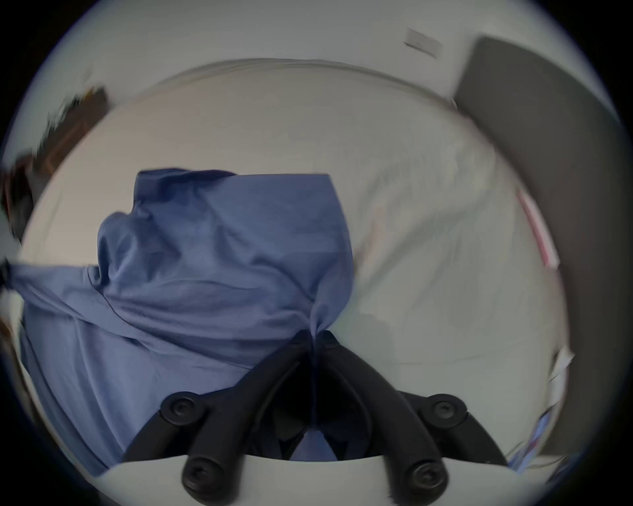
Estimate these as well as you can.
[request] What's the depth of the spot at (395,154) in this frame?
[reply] roughly 0.215 m
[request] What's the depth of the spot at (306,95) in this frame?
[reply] roughly 0.293 m
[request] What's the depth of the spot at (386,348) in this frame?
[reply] roughly 0.117 m
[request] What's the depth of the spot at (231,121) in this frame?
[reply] roughly 0.226 m
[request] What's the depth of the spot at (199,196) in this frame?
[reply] roughly 0.148 m
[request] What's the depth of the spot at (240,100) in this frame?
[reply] roughly 0.271 m
